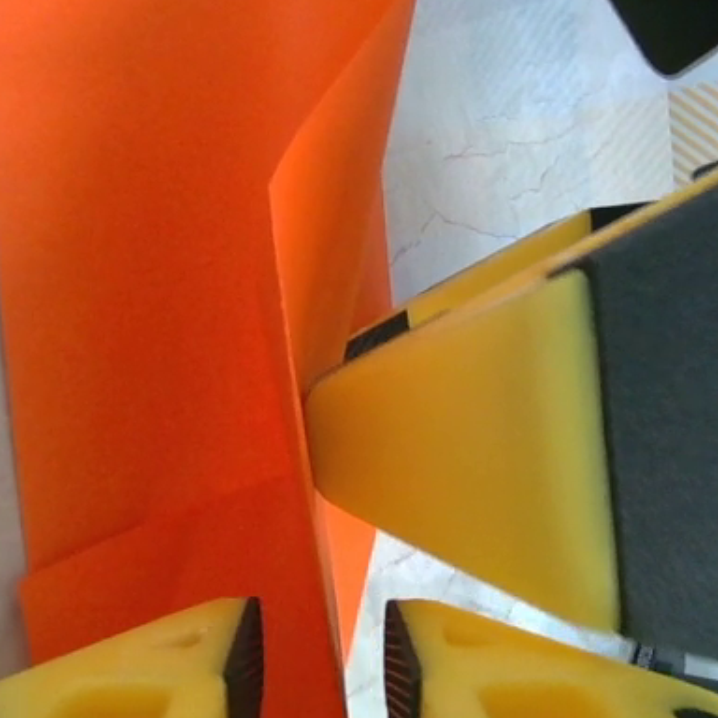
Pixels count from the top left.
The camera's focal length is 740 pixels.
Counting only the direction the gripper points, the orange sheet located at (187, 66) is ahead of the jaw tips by 47 mm.
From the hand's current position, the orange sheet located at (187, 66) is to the left.
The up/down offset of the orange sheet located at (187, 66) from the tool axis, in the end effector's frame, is 64 mm up.
